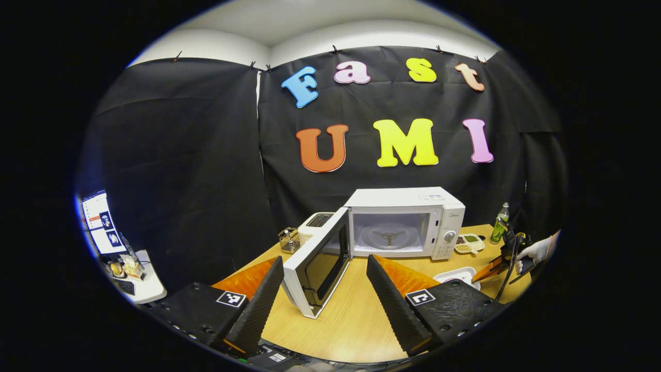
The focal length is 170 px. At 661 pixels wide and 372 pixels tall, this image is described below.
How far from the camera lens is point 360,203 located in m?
0.514

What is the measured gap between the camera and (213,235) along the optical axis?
706 mm

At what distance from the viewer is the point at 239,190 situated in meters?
0.811

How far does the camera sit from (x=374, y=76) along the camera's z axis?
2.319 feet

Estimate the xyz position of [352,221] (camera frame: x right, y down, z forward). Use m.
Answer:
(0.073, 0.122, 0.512)

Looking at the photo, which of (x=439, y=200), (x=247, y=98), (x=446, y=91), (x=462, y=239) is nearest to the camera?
(x=439, y=200)

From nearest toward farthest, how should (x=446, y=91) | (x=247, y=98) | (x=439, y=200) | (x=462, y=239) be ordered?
(x=439, y=200)
(x=462, y=239)
(x=446, y=91)
(x=247, y=98)

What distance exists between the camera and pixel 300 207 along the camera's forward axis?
0.931 m

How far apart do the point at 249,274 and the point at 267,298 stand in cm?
2.7

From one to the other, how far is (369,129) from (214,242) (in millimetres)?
1105

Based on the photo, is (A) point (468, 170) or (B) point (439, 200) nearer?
(B) point (439, 200)

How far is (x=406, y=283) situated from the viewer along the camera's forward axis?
0.085m

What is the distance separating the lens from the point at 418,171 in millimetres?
747

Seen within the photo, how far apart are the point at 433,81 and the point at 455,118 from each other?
0.277 meters

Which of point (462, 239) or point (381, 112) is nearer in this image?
point (462, 239)

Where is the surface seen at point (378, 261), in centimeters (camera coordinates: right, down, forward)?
(4.3, 7.2, 12.5)

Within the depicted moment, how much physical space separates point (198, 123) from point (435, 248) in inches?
48.44

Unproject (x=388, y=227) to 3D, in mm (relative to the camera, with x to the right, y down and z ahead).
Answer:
(246, 188, 635)

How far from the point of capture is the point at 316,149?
0.859 m

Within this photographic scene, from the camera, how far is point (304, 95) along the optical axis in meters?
0.828

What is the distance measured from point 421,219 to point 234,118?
1.089 meters

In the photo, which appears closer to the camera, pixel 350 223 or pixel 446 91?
pixel 350 223

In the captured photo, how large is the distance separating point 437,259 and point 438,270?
5.2 cm
